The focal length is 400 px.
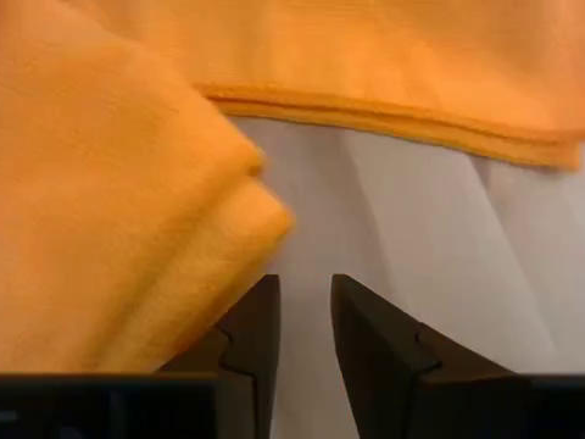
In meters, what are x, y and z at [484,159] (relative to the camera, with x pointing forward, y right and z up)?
(0.145, 0.069, 0.022)

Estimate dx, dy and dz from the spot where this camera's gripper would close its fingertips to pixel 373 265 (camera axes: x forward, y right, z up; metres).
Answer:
(0.020, 0.020, 0.004)

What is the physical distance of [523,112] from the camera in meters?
0.146

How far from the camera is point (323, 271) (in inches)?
5.01

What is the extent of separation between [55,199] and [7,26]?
2.12 inches

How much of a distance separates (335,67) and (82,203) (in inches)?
3.75

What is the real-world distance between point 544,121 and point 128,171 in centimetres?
14.3

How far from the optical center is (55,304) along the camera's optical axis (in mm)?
93

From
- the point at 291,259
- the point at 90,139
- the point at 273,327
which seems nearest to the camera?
the point at 273,327

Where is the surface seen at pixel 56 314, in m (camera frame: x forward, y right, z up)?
(0.092, -0.056, -0.023)

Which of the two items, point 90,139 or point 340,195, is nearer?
point 90,139

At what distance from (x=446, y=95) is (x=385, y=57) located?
0.026m

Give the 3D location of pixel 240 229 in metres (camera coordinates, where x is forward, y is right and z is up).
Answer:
(0.100, -0.013, -0.003)

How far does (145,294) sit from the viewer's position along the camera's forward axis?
9.5 cm

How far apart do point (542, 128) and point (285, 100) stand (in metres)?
0.093

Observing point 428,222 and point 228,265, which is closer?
point 228,265

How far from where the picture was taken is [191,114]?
10.3 cm

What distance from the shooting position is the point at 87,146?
102 mm

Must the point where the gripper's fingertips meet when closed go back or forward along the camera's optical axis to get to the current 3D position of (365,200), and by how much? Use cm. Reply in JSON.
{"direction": "forward", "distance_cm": 2.6}

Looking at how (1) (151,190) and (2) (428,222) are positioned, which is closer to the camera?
(1) (151,190)

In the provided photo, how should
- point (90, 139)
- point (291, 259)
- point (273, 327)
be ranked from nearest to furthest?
point (273, 327) < point (90, 139) < point (291, 259)

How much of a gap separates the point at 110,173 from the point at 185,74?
0.177 feet

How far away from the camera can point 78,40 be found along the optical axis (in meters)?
0.108

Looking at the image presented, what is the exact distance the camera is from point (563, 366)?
0.420ft

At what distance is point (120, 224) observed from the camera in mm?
95

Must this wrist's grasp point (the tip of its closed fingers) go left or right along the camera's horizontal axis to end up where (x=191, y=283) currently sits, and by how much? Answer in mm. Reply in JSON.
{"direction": "left", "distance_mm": 31}

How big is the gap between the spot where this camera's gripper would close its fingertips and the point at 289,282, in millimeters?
17
